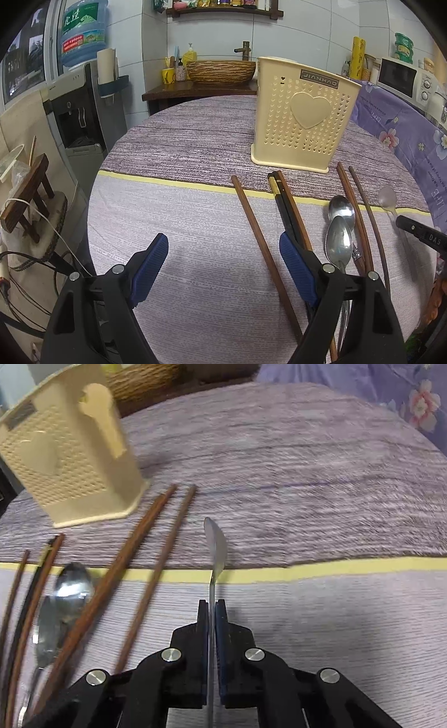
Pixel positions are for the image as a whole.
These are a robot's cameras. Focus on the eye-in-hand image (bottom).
Operator: Going by depth from the camera, is pixel [166, 397] the nearer one relative to the tablecloth @ [328, 488]? (yes/no)
Robot: No.
Operator: Between the tablecloth @ [328, 488] and the cream holder @ [67, 456], what's the distance? (in cm) Tell me briefly.
Robot: About 23.0 cm.
Operator: Give me the depth of pixel [374, 478]. (in cm) Tell me briefly.
Robot: Estimated at 18.2 cm.
Operator: Estimate how far pixel [202, 431] lies from pixel [166, 397] in the physical scene. (in cm) Tell me briefly.
Robot: Straight line: 46.8 cm.
Operator: Going by depth from the camera, is pixel [202, 431] the nearer one relative to the cream holder @ [67, 456]? (yes/no)
Robot: No.
Operator: What's the camera's distance to pixel [21, 651]? (in cm) Answer in a sentence.
Robot: The camera is 13.9 cm from pixel [21, 651].
Operator: Find how much deeper pixel [193, 460] is than pixel [347, 487] in this image. (in cm) Tell me briefly.
Robot: Just about 8.8 cm.
